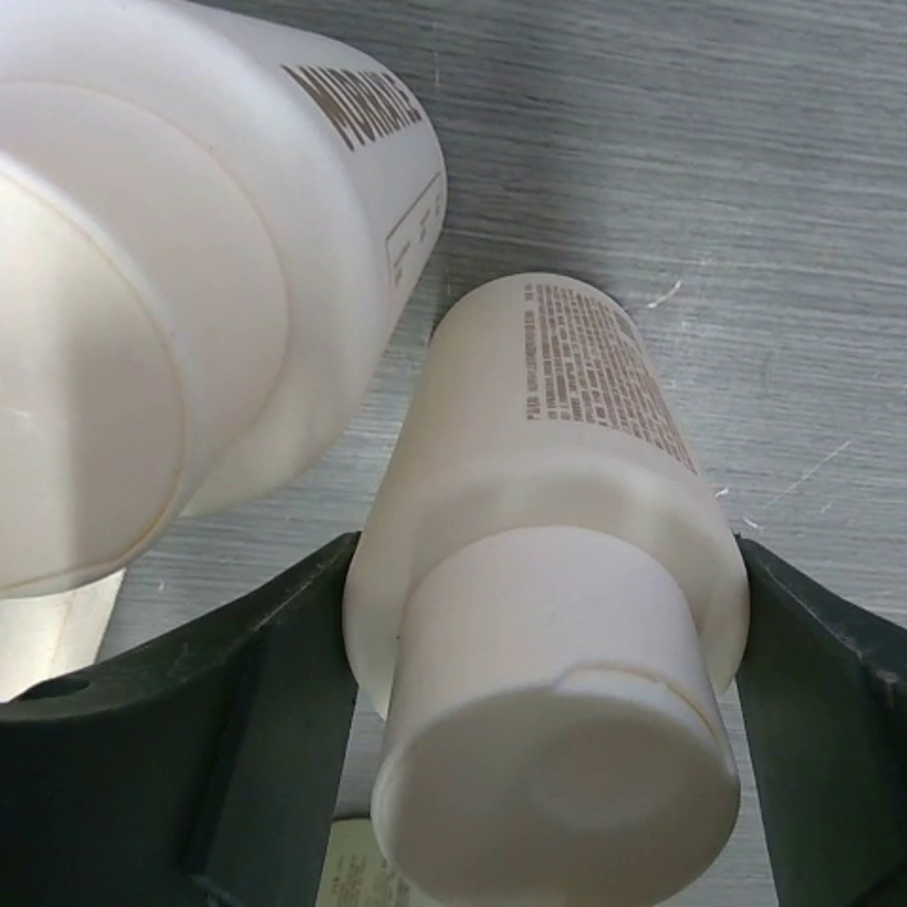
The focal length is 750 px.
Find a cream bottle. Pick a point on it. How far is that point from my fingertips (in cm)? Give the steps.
Where the fingertips would meet: pixel (547, 551), depth ≈ 14.9 cm
Cream bottle: pixel (550, 590), depth ≈ 9.2 cm
Ahead = object depth - fingertip depth = 9.2 - 14.9 = -5.7 cm
Right of the fingertips ≈ 0.1 cm
Down from the fingertips ≈ -0.2 cm
Distance = √(ahead² + right² + down²) = √((-5.7)² + 0.1² + (-0.2)²) = 5.7 cm
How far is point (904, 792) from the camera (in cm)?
6.9
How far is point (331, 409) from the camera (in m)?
0.103
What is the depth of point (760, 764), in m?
0.121
